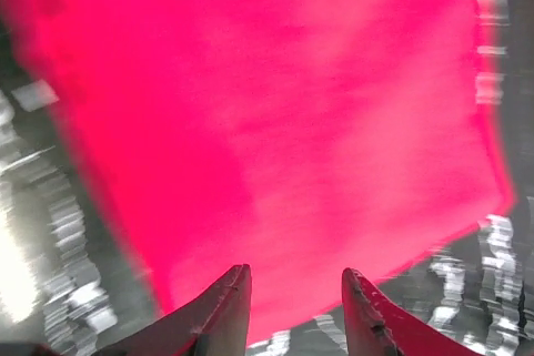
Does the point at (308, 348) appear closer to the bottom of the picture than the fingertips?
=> Yes.
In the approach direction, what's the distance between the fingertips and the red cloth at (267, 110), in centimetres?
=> Approx. 8.9cm.
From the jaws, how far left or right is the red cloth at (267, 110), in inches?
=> 0.6in left or so.
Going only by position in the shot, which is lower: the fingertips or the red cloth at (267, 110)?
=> The fingertips are lower in the shot.
